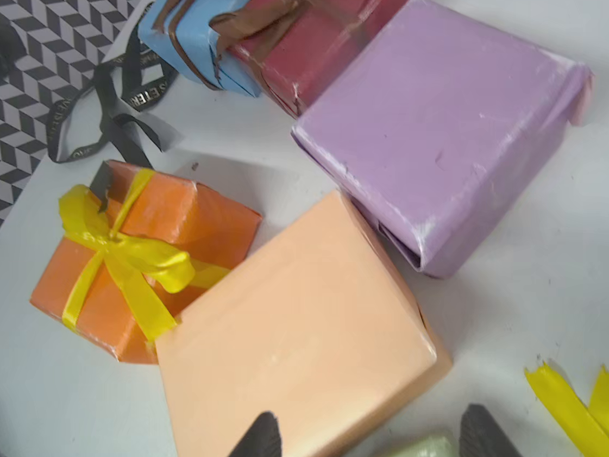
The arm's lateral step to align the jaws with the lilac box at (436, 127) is 0.051 m to the right.
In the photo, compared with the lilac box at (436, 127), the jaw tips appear lower.
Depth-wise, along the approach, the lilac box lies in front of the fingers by 0.154 m.
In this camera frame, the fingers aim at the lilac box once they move up.
